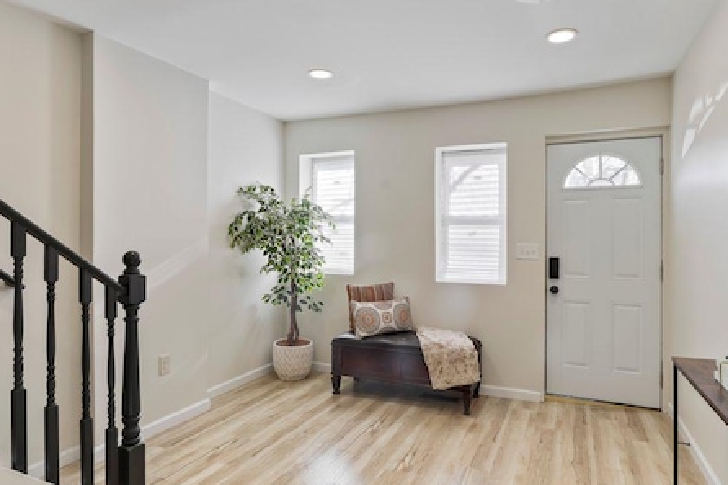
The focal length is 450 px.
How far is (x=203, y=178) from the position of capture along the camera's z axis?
3.41m

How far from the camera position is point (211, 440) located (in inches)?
113

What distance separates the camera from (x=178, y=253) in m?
3.20

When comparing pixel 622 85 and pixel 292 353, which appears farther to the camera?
pixel 292 353

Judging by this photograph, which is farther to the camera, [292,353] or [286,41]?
[292,353]

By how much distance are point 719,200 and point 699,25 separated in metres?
1.00

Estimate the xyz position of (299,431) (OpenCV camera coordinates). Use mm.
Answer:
(-413, 1255, 2971)

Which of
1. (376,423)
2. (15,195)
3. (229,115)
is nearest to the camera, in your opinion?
(15,195)

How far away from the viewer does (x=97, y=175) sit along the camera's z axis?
2696mm

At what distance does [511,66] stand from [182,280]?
267 centimetres

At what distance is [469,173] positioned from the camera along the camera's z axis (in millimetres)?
3855

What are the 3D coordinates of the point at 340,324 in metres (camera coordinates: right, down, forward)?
(-0.20, 0.77, 4.24)

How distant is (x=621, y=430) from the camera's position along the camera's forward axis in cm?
287

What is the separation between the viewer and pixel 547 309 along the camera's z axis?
11.5 feet

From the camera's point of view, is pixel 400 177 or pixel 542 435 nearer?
pixel 542 435

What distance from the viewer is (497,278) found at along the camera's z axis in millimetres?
3743

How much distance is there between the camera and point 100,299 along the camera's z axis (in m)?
2.77

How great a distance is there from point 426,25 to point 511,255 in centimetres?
191

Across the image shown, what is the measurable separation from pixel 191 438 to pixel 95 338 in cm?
85

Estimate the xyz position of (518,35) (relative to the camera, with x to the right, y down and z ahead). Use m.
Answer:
(0.88, -1.16, 2.51)

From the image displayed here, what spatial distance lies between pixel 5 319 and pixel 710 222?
3.58 m

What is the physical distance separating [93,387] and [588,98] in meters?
3.84

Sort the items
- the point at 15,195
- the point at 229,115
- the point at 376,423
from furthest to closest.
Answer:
the point at 229,115, the point at 376,423, the point at 15,195
